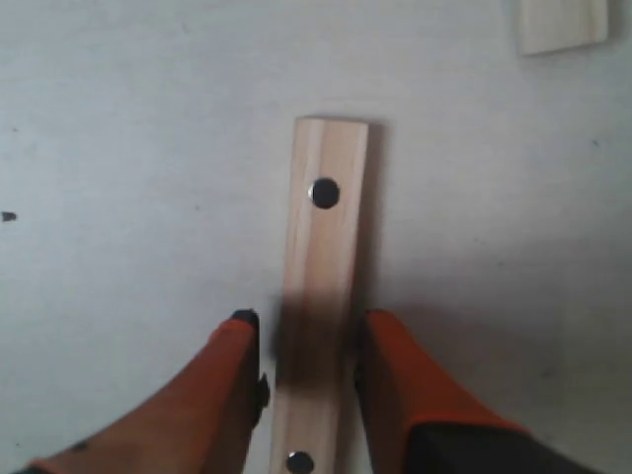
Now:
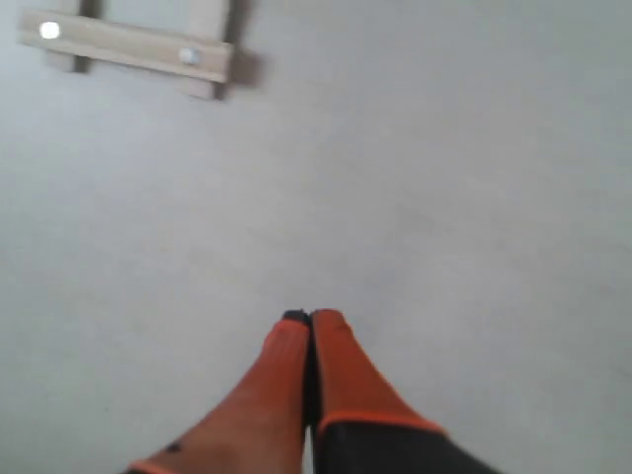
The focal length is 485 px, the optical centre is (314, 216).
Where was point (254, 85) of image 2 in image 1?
out of view
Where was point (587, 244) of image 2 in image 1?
out of view
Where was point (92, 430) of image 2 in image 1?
out of view
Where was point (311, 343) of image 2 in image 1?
on the gripper
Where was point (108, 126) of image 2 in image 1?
out of view
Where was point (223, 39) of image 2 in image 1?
out of view
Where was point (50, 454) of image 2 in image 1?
out of view
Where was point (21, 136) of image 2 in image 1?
[504, 223]
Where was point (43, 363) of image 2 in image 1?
out of view
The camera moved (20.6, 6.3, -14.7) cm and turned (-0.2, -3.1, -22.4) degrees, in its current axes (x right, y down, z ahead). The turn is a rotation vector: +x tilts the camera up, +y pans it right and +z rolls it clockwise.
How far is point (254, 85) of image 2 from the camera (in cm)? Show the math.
Same point in image 1: out of view, so can't triangulate
Estimated depth ≈ 23.4 cm
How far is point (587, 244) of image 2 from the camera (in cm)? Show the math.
Same point in image 1: out of view, so can't triangulate
Estimated depth ≈ 21.5 cm
